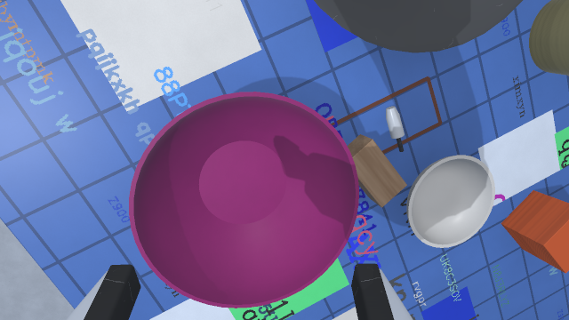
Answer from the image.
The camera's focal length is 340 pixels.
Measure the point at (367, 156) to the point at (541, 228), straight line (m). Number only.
0.18
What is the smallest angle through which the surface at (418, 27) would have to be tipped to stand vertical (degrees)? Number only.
68
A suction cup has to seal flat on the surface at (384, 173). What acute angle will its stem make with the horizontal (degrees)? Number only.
90
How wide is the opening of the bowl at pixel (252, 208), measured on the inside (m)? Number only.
0.13
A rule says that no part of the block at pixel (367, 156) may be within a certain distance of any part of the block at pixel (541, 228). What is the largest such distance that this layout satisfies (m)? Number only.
0.13
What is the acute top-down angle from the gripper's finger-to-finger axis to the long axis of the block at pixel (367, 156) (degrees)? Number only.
49
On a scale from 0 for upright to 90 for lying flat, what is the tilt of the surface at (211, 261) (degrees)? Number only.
38
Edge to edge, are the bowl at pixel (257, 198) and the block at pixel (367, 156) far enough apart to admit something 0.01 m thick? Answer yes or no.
yes
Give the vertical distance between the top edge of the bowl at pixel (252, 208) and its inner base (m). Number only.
0.05
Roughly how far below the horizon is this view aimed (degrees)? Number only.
71
